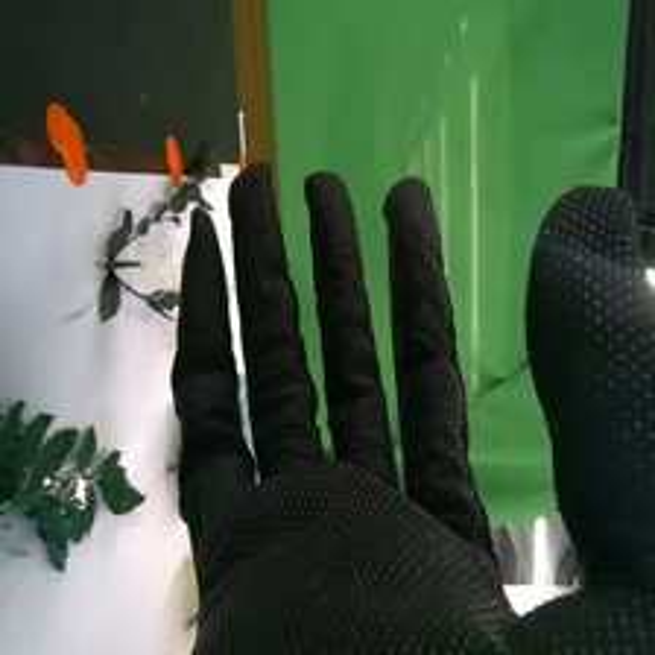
| camera depth of the point at (121,425) | 18.4 cm |
| depth reading for the thinner stem at (127,264) | 19.1 cm |
| farther one between the point at (489,466) and the point at (150,592) | The point at (489,466) |
